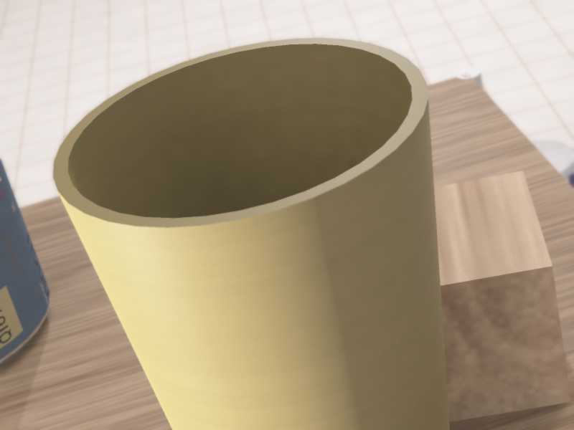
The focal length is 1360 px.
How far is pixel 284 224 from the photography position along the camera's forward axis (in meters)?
0.228

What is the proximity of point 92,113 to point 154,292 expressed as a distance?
51 mm

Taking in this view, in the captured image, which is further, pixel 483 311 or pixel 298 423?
pixel 483 311

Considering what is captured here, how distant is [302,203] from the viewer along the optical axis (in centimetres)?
22.7

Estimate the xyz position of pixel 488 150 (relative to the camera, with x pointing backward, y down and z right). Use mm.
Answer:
(-447, -21, 66)

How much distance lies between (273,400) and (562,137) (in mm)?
1159

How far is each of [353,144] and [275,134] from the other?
1.8 centimetres

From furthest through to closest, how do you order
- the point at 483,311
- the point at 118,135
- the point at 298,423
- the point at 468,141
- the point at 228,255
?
the point at 468,141 → the point at 483,311 → the point at 118,135 → the point at 298,423 → the point at 228,255

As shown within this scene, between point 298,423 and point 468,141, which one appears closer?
point 298,423

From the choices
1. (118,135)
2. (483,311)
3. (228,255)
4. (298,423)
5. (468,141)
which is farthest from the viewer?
(468,141)

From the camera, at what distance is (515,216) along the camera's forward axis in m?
0.333

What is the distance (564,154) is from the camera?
1.124m

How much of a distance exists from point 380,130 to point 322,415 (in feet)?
0.202

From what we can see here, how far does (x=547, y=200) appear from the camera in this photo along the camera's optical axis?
0.413 metres

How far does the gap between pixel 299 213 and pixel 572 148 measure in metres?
0.933

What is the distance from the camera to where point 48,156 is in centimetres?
158.9

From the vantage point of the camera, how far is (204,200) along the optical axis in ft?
0.973

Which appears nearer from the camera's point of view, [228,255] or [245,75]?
[228,255]

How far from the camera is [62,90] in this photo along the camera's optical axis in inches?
68.79

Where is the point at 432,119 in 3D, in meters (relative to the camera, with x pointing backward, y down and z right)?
(-0.474, -0.034, 0.051)

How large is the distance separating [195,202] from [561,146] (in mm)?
878

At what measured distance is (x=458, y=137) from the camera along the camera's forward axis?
1.505 feet

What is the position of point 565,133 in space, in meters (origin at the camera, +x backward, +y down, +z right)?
(-1.376, -0.083, 0.282)
